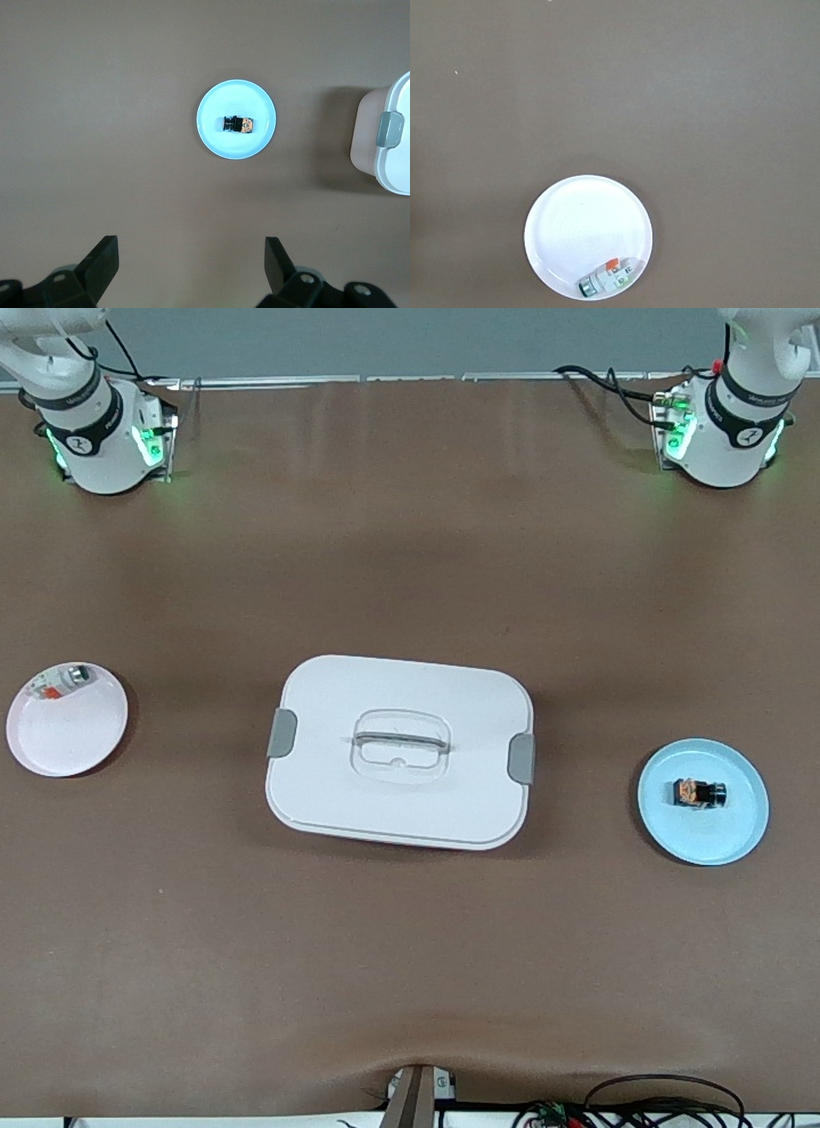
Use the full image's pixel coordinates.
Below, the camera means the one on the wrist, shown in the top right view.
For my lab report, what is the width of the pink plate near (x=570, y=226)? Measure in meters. approx. 0.186 m
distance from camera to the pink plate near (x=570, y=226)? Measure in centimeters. approx. 65.2 cm
